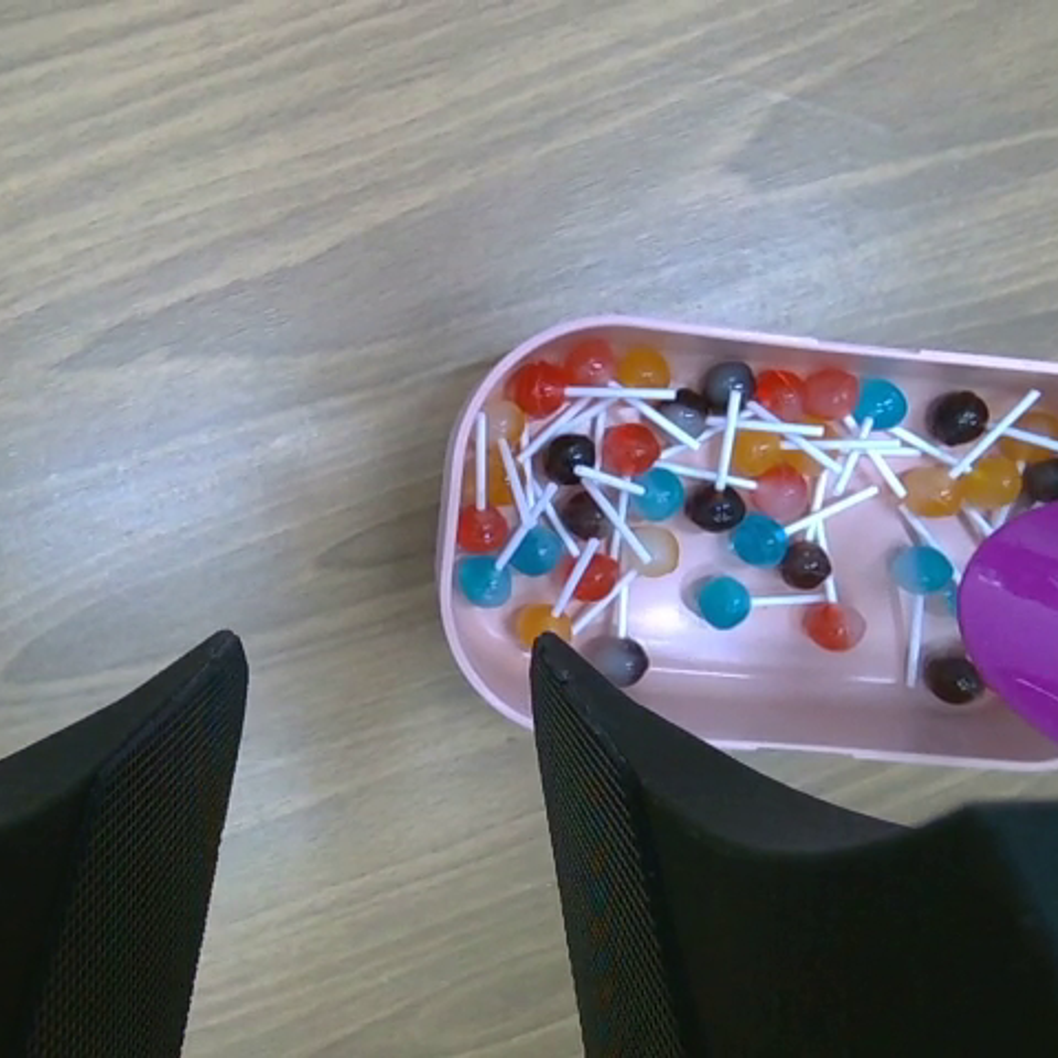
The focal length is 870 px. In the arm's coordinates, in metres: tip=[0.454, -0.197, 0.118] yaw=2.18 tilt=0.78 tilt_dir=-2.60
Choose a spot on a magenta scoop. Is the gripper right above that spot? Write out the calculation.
Magenta scoop: pixel (1039, 596)
Going straight down, the gripper lands at: (377, 573)
Offset right in the picture ≈ 0.142 m
Offset up in the picture ≈ 0.002 m
Picture right, in the arm's axes = (cos(yaw), sin(yaw)) = (cos(2.18), sin(2.18)) = (-0.572, 0.820)
Picture up, in the arm's axes = (-sin(yaw), cos(yaw)) = (-0.820, -0.572)
Move = offset right × picture right + offset up × picture up = 0.142 × (-0.572, 0.820) + 0.002 × (-0.820, -0.572) = (-0.083, 0.115) m
Target = tip + move = (0.454, -0.197) + (-0.083, 0.115) = (0.371, -0.082) m
Length of the move = √((-0.083)² + 0.115²) = 0.142 m
Lined up (within 0.02 m)? 0.142 ≥ 0.02, so no
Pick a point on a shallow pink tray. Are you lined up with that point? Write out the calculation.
Shallow pink tray: pixel (754, 684)
Going straight down, the gripper lands at: (377, 573)
Offset right in the picture ≈ 0.111 m
Offset up in the picture ≈ -0.035 m
Picture right, in the arm's axes = (cos(yaw), sin(yaw)) = (cos(2.18), sin(2.18)) = (-0.572, 0.820)
Picture up, in the arm's axes = (-sin(yaw), cos(yaw)) = (-0.820, -0.572)
Move = offset right × picture right + offset up × picture up = 0.111 × (-0.572, 0.820) + (-0.035) × (-0.820, -0.572) = (-0.035, 0.111) m
Target = tip + move = (0.454, -0.197) + (-0.035, 0.111) = (0.419, -0.086) m
Length of the move = √((-0.035)² + 0.111²) = 0.116 m
Lined up (within 0.02 m)? 0.116 ≥ 0.02, so no
